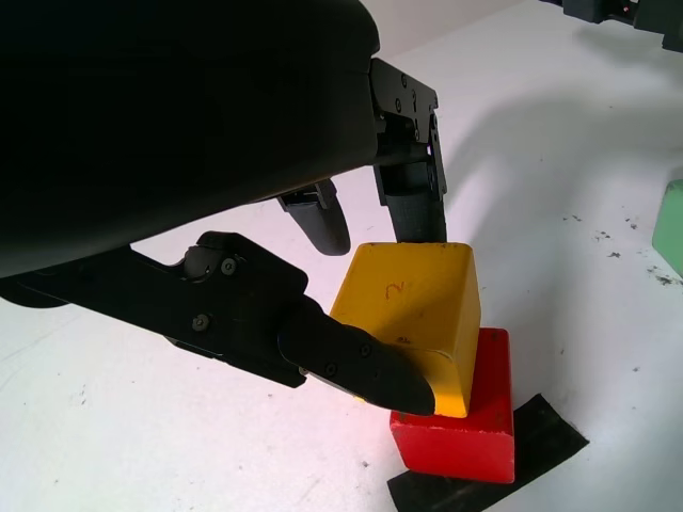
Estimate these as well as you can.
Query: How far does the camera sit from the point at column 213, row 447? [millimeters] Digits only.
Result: 230
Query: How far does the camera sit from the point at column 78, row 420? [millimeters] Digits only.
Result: 268
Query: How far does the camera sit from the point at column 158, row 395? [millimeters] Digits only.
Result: 264
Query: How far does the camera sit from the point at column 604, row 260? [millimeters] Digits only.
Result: 236
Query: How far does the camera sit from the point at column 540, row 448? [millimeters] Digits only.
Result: 182
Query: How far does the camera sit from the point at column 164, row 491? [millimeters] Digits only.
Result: 221
